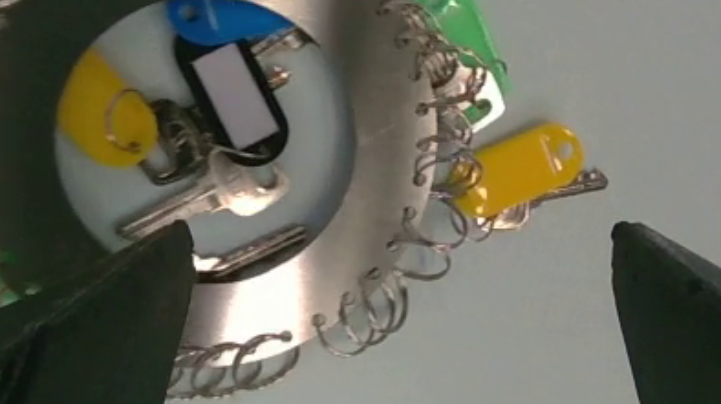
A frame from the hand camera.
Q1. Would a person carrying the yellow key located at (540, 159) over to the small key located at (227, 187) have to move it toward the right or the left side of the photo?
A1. Left.

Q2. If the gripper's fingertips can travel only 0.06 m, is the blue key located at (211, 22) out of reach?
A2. Yes.

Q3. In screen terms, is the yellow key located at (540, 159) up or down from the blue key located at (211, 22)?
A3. Down.

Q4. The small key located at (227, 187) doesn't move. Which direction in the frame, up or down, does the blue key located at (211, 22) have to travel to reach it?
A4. Down.

